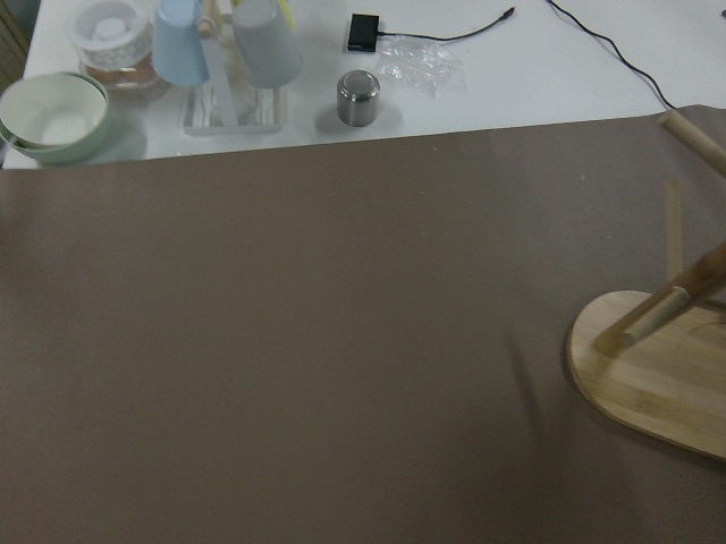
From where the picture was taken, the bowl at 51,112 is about 668 mm away.
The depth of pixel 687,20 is 835 mm.
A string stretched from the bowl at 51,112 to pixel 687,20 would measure 949 mm.
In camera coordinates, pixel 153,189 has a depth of 540 mm.
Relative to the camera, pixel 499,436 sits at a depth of 444 mm.
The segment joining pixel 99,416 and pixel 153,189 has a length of 229 mm.
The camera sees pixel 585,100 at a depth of 752 mm.
